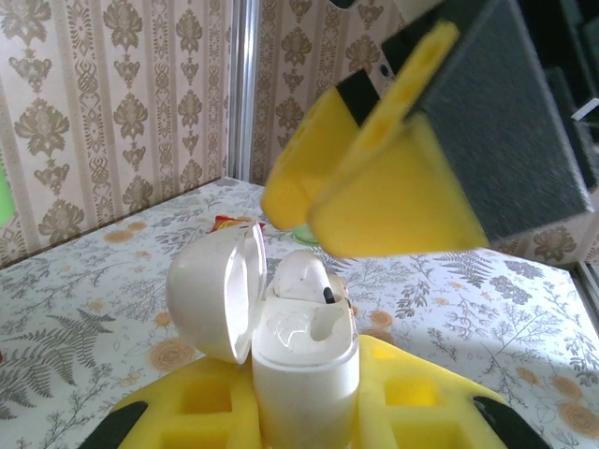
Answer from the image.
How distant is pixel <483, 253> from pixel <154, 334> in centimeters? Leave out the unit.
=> 55.0
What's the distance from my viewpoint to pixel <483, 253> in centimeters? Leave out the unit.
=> 64.7
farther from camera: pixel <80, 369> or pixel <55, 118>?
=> pixel <55, 118>
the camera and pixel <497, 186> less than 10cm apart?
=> yes
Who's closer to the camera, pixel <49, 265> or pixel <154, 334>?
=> pixel <154, 334>
